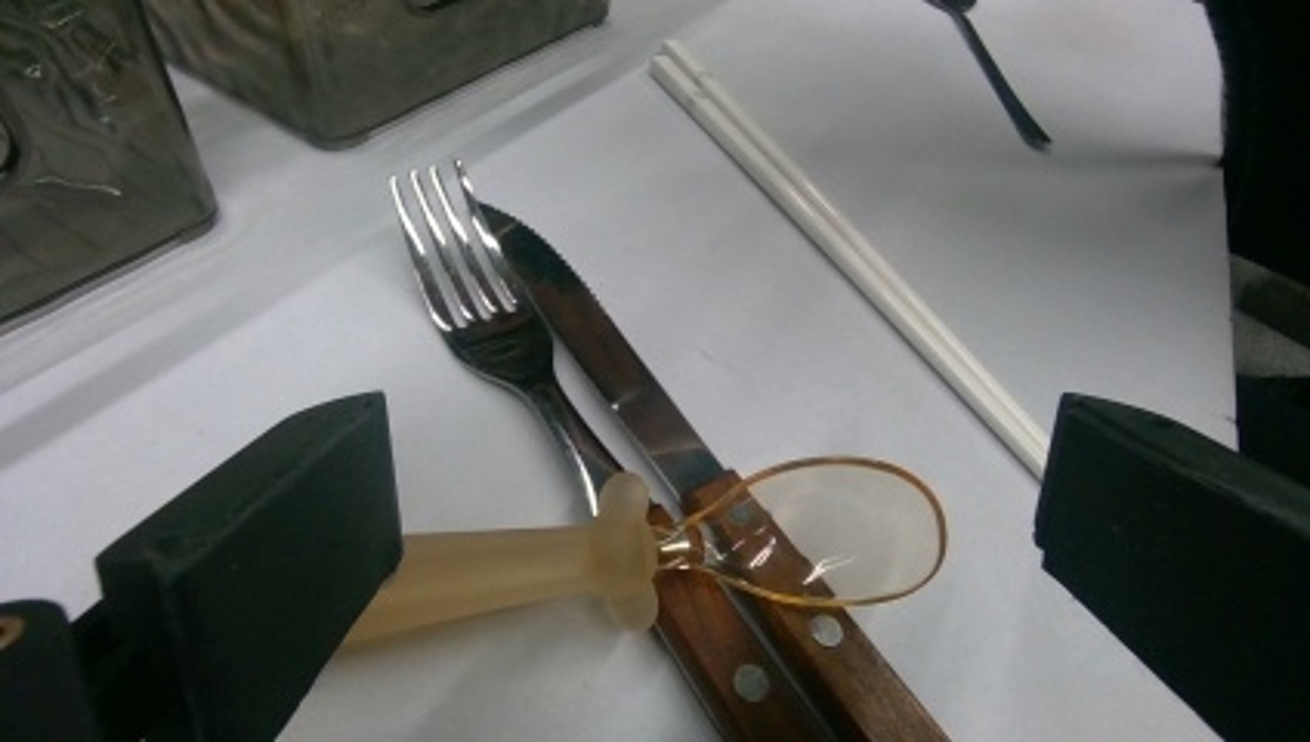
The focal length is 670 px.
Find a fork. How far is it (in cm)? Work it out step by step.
Location: (492, 329)
Opposite edges: (463, 360), (543, 319)
Size in the image = sqrt((543 - 463)^2 + (360 - 319)^2) = 90 px
Actual size: about 2.2 cm
Distance = focal length * actual size / size in the image = 670 * 2.2 / 90 = 16.4 cm
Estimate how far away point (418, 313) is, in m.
0.166
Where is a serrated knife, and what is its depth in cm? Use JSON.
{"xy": [838, 672], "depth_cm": 11.4}
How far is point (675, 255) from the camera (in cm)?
19.6
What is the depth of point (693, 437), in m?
0.148
